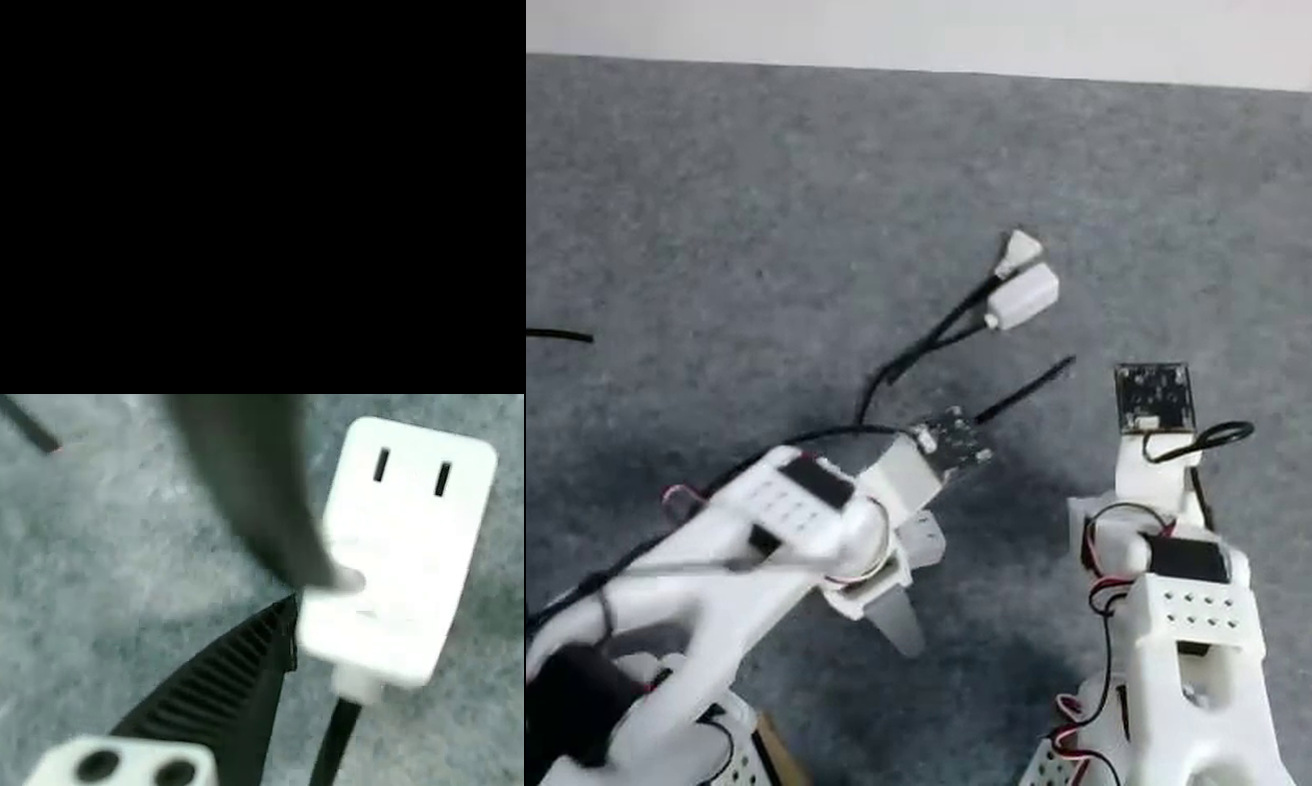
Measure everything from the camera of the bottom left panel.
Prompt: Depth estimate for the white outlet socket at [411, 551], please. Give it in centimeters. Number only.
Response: 9.7

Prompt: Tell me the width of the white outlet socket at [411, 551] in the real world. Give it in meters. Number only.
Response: 0.031

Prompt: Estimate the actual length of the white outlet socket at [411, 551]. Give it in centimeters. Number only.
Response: 5.3

